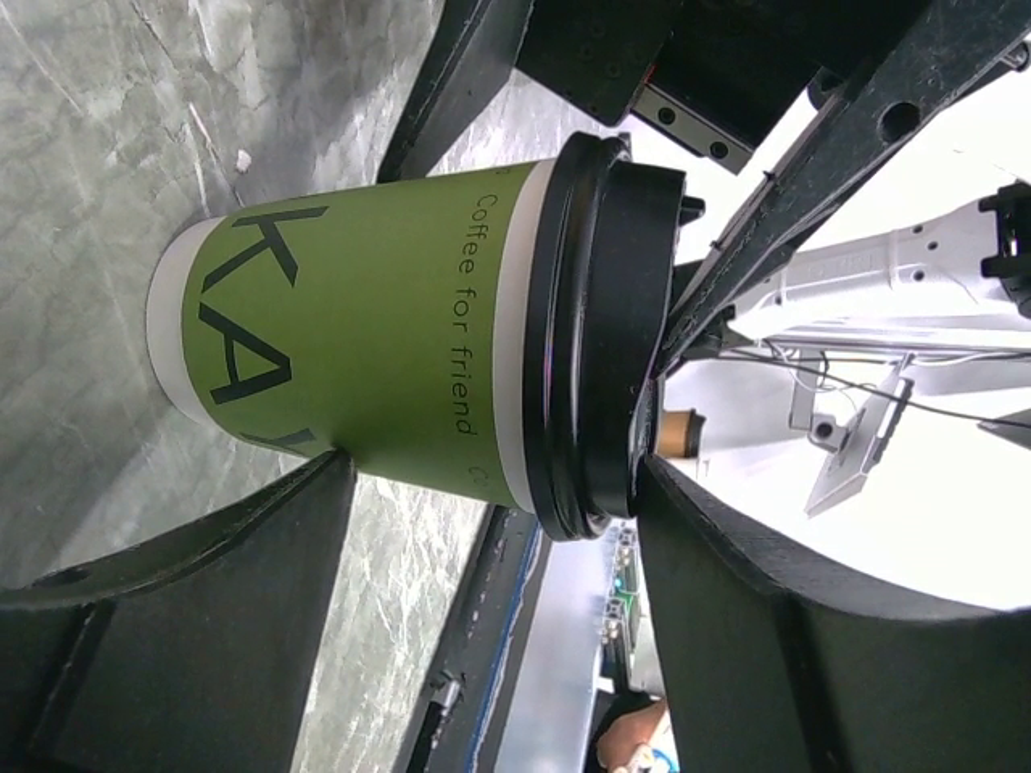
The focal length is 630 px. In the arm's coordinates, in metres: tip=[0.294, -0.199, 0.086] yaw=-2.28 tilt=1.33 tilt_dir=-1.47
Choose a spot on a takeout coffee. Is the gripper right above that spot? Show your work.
Takeout coffee: at (371, 324)
Where the gripper would land: (216, 440)
Offset right in the image: about -0.029 m (measured parallel to the ground, though from here the point appears right of the landing spot)
Offset up in the image: about 0.032 m
Image right, in the arm's axes = (cos(yaw), sin(yaw)) = (cos(-2.28), sin(-2.28)) = (-0.651, -0.759)
Image up, in the arm's axes = (-sin(yaw), cos(yaw)) = (0.759, -0.651)
Move = offset right * image right + offset up * image up = -0.029 * (-0.651, -0.759) + 0.032 * (0.759, -0.651) = (0.043, 0.001) m
Goal = tip + move = (0.294, -0.199) + (0.043, 0.001) = (0.337, -0.198) m
Distance to move = sqrt(0.043^2 + 0.001^2) = 0.043 m
Lined up (within 0.02 m)? 0.043 >= 0.02, so no
